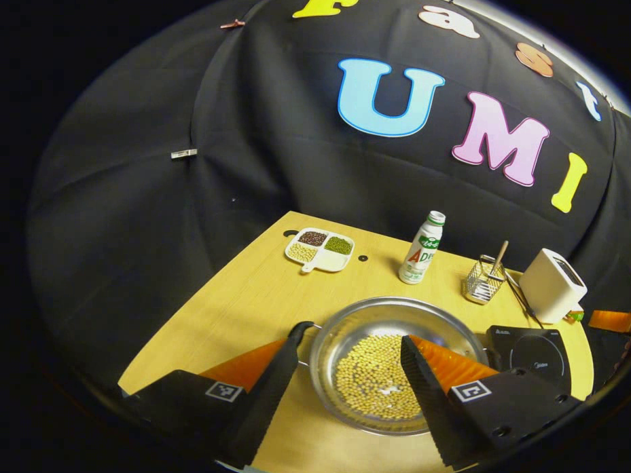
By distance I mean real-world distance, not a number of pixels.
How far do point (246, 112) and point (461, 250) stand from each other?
3.186 feet

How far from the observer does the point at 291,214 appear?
75.2 cm

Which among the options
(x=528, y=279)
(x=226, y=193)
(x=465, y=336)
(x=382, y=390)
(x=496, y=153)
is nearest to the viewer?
(x=382, y=390)

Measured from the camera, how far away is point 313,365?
250 millimetres

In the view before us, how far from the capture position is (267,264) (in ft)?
1.681

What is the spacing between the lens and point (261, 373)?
0.305ft

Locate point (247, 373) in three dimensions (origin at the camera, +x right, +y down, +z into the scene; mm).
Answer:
(-40, 82, 92)

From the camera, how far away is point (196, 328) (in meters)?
0.331

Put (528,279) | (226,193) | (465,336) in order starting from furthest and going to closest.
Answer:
(226,193)
(528,279)
(465,336)

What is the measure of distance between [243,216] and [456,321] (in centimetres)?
79.6

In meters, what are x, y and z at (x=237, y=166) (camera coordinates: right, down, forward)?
(-0.291, -0.286, 0.721)

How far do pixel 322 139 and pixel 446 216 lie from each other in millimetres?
515

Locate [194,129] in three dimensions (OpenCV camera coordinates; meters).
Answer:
(-0.473, -0.452, 0.633)

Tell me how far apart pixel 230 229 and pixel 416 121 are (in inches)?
31.65

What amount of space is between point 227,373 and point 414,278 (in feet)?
1.587

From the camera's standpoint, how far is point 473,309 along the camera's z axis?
0.401 meters

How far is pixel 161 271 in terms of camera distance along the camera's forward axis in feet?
2.235

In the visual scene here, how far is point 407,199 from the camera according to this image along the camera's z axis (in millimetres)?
670

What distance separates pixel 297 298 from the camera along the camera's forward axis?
1.403ft

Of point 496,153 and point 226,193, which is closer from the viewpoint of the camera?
point 496,153

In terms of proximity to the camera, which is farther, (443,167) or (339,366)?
(443,167)

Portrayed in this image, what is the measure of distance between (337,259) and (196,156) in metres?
0.684
